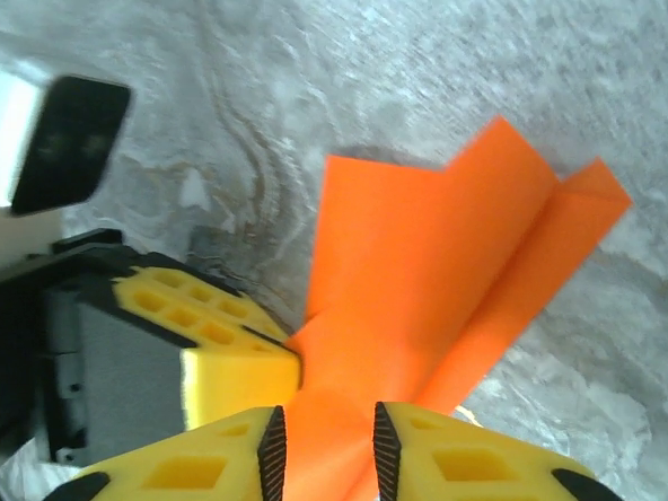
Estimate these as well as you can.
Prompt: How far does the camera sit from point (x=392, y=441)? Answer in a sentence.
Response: Point (x=392, y=441) sits 7.7 cm from the camera.

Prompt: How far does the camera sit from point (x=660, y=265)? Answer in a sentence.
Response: Point (x=660, y=265) sits 9.2 cm from the camera.

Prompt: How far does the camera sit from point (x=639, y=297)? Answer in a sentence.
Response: Point (x=639, y=297) sits 9.5 cm from the camera.

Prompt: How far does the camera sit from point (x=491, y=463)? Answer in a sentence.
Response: Point (x=491, y=463) sits 7.0 cm from the camera.

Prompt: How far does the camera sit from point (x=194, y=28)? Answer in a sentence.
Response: Point (x=194, y=28) sits 18.2 cm from the camera.

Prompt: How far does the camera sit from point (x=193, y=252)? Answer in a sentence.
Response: Point (x=193, y=252) sits 19.3 cm from the camera.

